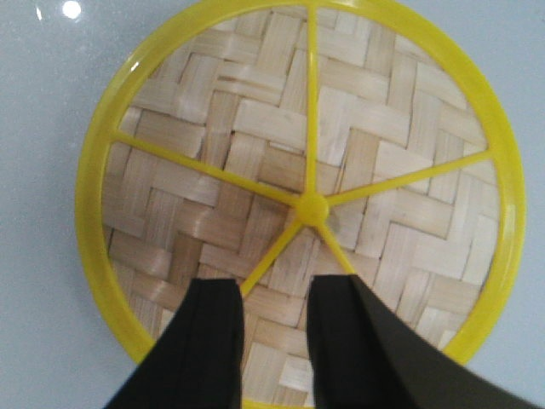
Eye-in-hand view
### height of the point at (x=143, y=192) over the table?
Its height is 3 centimeters.

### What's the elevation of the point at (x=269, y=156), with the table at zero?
It's 4 centimeters up.

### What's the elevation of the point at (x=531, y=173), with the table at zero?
It's 0 centimeters up.

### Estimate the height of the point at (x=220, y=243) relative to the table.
Its height is 3 centimeters.

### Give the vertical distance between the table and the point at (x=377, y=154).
It's 4 centimeters up.

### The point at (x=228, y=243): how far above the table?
It's 4 centimeters up.

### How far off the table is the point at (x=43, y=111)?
It's 0 centimeters up.

